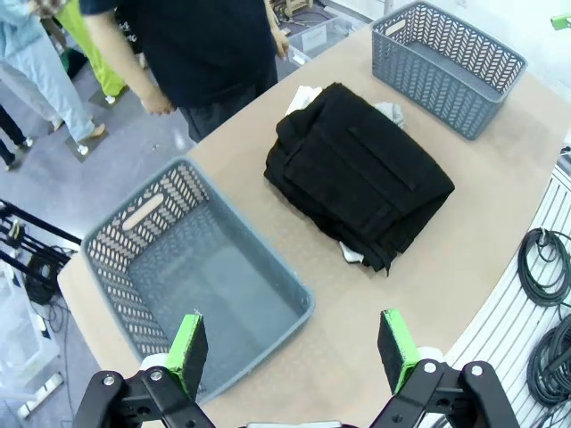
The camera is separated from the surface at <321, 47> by 201 cm.
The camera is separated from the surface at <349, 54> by 70 cm.
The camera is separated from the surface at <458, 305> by 44 cm.
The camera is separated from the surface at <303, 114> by 50 cm.
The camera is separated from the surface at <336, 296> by 48 cm.
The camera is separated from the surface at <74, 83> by 236 cm.
